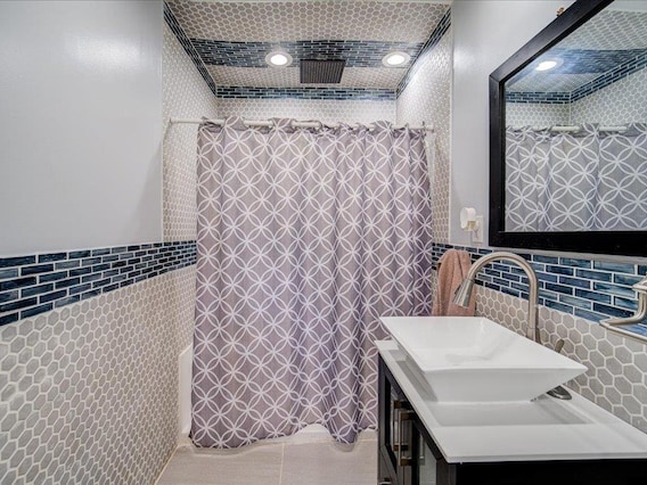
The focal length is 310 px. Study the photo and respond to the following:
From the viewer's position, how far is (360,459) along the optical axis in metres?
1.68

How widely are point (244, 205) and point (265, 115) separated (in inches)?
51.9

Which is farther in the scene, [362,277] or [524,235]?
[362,277]

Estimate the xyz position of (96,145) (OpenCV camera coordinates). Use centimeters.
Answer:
(-80, -34, 108)

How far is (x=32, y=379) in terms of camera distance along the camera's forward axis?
0.83 m

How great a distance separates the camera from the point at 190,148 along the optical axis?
2.04 metres

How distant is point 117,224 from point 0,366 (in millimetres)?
601

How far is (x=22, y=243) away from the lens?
2.60 ft

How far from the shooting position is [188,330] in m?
1.99

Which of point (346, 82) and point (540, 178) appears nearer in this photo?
point (540, 178)

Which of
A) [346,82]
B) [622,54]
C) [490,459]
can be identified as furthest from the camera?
[346,82]

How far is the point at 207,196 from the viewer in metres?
1.67

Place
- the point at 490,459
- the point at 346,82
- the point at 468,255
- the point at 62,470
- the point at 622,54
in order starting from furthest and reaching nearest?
the point at 346,82 > the point at 468,255 > the point at 62,470 > the point at 622,54 > the point at 490,459

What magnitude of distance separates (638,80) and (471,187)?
2.46 ft

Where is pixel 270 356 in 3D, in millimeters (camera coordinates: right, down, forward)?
(-297, 636, 1722)

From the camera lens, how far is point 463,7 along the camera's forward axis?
1.57 meters

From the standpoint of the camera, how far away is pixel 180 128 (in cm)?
185

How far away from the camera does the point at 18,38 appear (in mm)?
777

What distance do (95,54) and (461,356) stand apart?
161cm

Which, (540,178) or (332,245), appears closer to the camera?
(540,178)

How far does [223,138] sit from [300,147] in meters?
0.42

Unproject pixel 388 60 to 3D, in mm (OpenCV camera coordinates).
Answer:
(461, -1290, 2219)

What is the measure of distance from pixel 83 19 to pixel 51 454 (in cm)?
136
